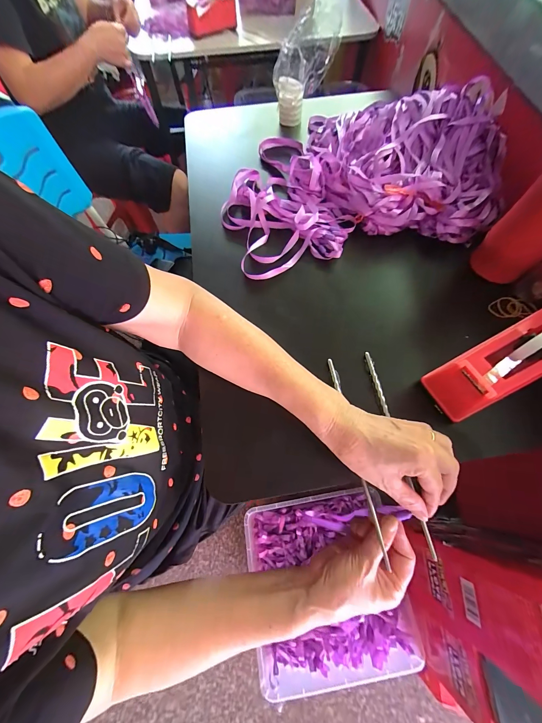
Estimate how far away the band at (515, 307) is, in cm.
38.2
